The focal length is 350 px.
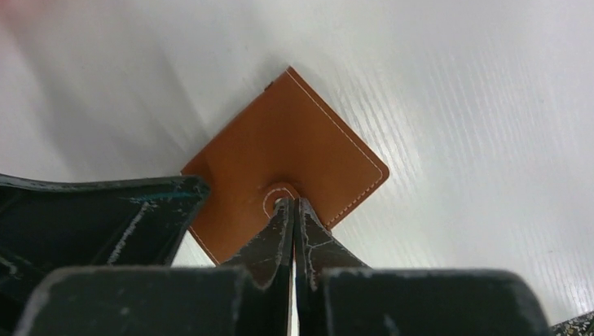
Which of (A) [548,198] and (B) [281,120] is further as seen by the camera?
(A) [548,198]

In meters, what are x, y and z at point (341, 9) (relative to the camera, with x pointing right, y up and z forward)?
(0.024, 0.085, 0.186)

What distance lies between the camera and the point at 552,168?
0.203 metres

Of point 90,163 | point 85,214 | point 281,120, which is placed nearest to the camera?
point 85,214

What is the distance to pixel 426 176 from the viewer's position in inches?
8.06

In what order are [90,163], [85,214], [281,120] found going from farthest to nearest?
1. [90,163]
2. [281,120]
3. [85,214]

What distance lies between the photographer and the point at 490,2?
0.184 m

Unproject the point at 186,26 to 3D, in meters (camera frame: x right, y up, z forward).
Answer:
(-0.060, 0.077, 0.189)

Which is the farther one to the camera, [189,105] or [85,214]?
[189,105]

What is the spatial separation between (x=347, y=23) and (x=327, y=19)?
0.036 ft

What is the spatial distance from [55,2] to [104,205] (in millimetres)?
126

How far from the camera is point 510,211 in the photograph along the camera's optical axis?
20.9cm

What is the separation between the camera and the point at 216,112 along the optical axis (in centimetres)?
19.9

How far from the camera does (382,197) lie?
20.8 centimetres

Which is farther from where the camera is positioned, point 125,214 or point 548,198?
point 548,198

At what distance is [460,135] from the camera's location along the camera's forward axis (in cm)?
20.0

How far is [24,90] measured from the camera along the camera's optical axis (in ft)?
0.649

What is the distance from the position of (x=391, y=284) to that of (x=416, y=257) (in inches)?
7.80

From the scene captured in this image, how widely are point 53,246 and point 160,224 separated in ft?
0.145

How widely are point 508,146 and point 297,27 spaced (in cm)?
13.7

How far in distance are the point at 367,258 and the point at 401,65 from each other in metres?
0.115

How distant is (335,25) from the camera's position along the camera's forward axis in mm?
188

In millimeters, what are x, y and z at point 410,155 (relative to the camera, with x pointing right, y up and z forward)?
(65, 7, 202)
